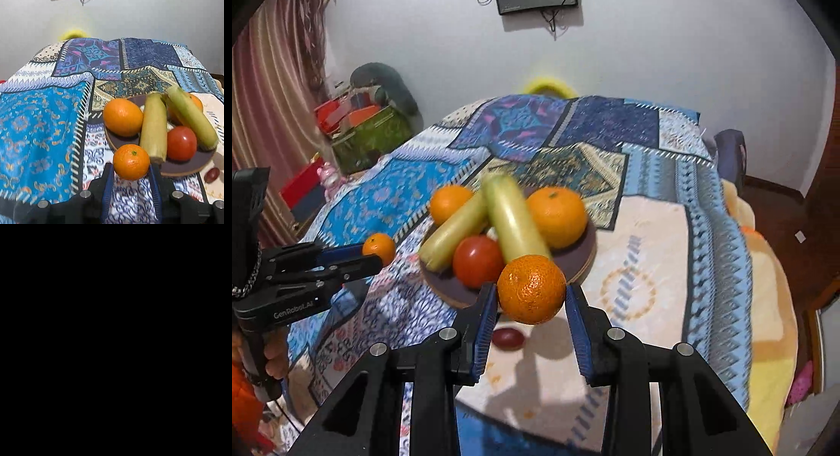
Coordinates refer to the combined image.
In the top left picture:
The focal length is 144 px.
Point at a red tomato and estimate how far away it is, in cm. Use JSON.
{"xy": [181, 143], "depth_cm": 17.6}
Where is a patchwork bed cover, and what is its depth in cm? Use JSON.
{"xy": [27, 125], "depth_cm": 19.1}
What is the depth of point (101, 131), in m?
0.22
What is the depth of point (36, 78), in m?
0.29
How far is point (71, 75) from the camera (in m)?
0.31
